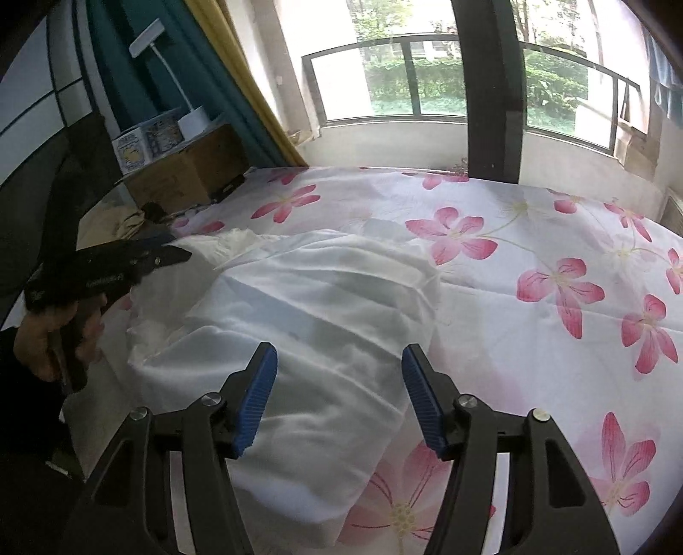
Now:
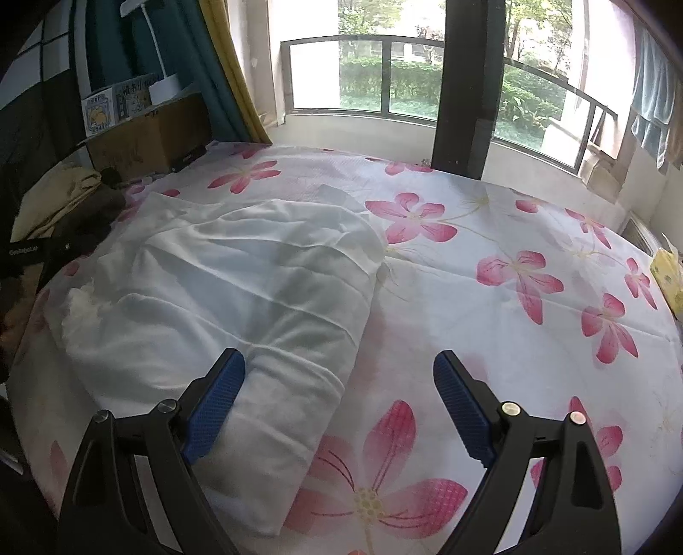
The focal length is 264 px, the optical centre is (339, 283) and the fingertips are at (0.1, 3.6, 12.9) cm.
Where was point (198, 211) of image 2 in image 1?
[244, 244]
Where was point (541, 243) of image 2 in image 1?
[581, 247]
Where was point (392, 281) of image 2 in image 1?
[434, 307]
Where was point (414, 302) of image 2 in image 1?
[455, 326]
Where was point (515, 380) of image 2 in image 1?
[551, 398]
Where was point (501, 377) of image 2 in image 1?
[537, 395]
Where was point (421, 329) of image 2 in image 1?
[461, 353]
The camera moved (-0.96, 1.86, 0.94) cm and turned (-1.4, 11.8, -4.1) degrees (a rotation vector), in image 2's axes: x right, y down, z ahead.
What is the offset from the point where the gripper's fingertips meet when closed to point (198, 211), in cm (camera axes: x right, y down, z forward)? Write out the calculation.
In image 1: (244, 244)
Lens distortion: too large to triangulate
Estimated depth: about 27.0 cm
Right of the camera: about -16.6 cm
Down from the camera: about -8.6 cm
From the fingertips = (right, down, depth) - fingertips = (-16.6, -8.6, 27.0) - (0.1, 3.6, 12.9) = (-16.7, -12.2, 14.1) cm
Between the fingers? no
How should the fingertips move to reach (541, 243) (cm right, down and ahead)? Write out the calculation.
In image 1: (581, 247)
Lens distortion: too large to triangulate
Estimated depth: about 23.6 cm
Right of the camera: about 23.2 cm
Down from the camera: about -4.7 cm
From the fingertips = (right, down, depth) - fingertips = (23.2, -4.7, 23.6) - (0.1, 3.6, 12.9) = (23.1, -8.3, 10.7) cm
Between the fingers? no
